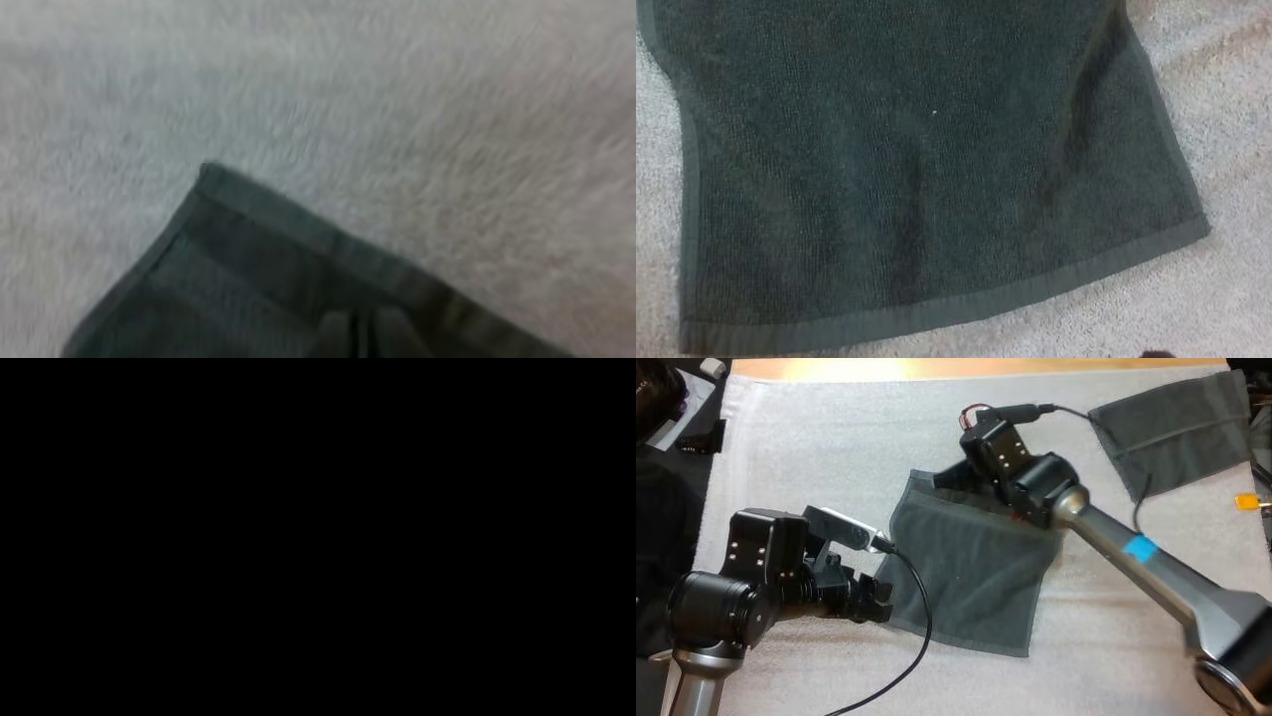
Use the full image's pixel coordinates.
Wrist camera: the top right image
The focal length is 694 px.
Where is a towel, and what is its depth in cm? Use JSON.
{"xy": [907, 115], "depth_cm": 36.1}
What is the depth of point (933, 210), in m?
0.352
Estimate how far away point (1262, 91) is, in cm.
40.6
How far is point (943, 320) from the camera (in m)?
0.342
